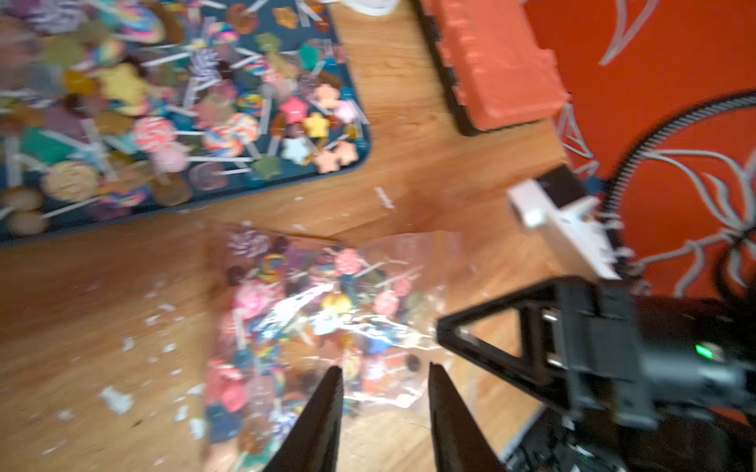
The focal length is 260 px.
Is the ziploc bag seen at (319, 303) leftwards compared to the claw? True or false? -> True.
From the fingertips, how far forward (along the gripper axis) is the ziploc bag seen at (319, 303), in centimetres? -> 11 centimeters.
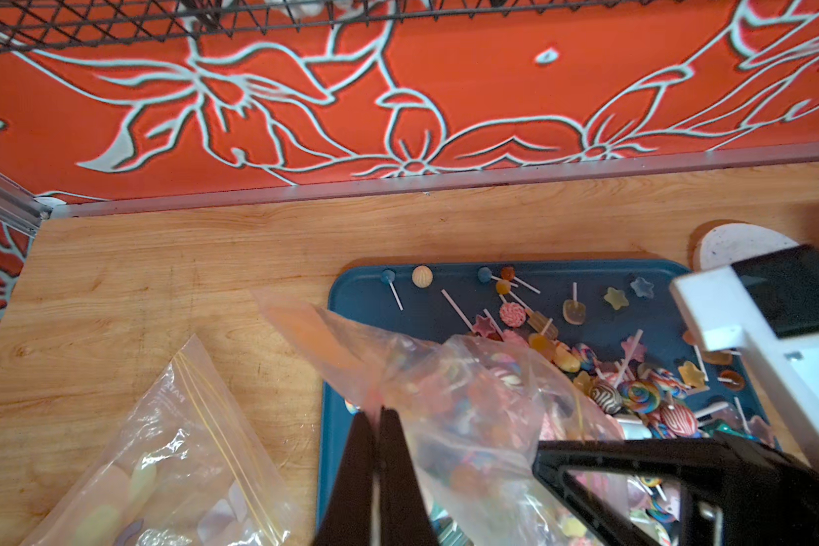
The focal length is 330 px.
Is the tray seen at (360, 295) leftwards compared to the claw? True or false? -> True.
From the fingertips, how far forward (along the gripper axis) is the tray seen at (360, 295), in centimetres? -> 23 centimeters.
